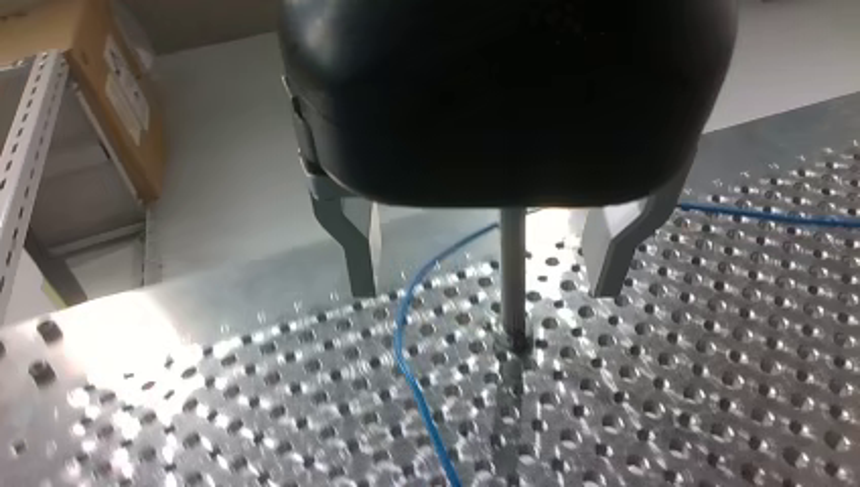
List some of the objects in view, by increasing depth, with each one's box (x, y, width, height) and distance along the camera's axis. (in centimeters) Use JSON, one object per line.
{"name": "metal rod", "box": [501, 209, 26, 144], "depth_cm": 25.1}
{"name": "metal rod", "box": [0, 51, 69, 264], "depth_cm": 94.2}
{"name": "brown cardboard box", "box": [0, 0, 166, 203], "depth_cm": 144.4}
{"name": "metal rod", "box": [47, 221, 99, 37], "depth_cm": 148.0}

